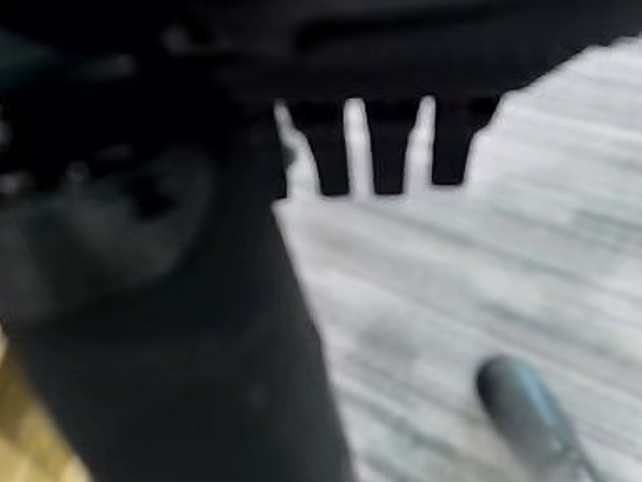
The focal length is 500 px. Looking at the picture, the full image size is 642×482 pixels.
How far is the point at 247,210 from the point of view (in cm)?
7.5

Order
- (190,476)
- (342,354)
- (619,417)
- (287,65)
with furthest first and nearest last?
1. (342,354)
2. (619,417)
3. (190,476)
4. (287,65)

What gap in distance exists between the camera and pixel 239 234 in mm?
74

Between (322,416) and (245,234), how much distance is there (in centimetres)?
4.1

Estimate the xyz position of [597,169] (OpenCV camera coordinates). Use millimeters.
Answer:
(304, -78, 517)

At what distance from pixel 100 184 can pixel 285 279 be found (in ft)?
0.10

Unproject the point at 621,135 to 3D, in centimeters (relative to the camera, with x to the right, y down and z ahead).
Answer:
(32.8, -11.4, 51.0)

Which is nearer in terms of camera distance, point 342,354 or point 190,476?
point 190,476

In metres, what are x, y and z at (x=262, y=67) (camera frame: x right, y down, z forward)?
(-0.007, -0.022, 0.062)

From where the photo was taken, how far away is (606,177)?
51.3cm

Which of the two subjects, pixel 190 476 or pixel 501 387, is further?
pixel 501 387

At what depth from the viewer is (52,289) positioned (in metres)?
0.07

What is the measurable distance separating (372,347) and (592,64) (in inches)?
16.62

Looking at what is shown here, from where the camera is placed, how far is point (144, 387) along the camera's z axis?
7.7 centimetres

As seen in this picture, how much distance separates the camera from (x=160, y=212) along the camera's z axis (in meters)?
0.07

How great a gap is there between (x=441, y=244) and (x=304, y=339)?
52.4cm

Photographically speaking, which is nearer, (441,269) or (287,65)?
(287,65)

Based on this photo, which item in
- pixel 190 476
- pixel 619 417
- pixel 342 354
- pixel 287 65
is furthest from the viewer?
pixel 342 354

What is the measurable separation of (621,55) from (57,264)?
622mm

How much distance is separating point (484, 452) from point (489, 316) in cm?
14.1

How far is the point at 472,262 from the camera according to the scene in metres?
0.57

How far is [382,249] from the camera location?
0.63 metres

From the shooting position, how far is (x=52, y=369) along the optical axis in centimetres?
7.6
